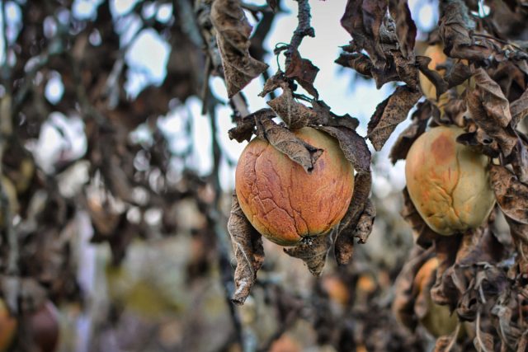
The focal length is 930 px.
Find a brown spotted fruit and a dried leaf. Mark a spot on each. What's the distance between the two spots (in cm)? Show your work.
Brown spotted fruit: at (294, 189), depth ≈ 53.4 cm
Dried leaf: at (244, 251), depth ≈ 53.8 cm
Gap across the image ≈ 4.6 cm
Depth gap = 53.8 - 53.4 = 0.4 cm
Straight-line distance = √(gap across the image² + depth gap²) = √(4.6² + 0.4²) = 4.6 cm
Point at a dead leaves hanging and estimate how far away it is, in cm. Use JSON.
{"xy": [390, 114], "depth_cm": 54.8}
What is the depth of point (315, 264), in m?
0.570
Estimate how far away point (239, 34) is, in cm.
52.9
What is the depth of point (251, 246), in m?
0.549
